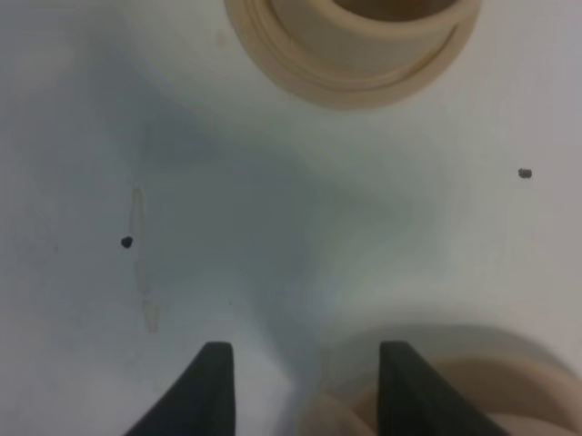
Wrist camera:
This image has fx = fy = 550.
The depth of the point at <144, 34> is 7 inches.
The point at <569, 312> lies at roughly 8 inches from the camera.
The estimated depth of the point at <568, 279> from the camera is 8 inches.
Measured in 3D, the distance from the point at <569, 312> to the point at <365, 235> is 3 inches.
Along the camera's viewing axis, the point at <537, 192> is 7 inches out.
